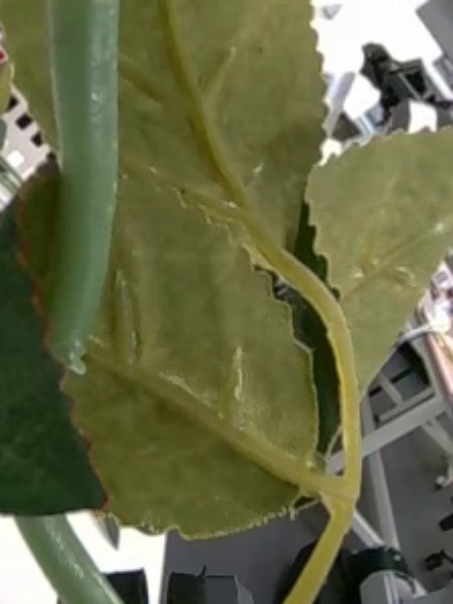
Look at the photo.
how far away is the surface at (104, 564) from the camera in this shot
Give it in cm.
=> 67.1 cm.
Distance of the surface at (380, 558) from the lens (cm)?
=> 259.5 cm.
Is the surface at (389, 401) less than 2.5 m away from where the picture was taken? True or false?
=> False.
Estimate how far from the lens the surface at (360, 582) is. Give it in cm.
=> 257.3 cm.
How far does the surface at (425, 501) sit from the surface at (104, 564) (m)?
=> 4.066 m.
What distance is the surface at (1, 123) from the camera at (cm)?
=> 78.7 cm.
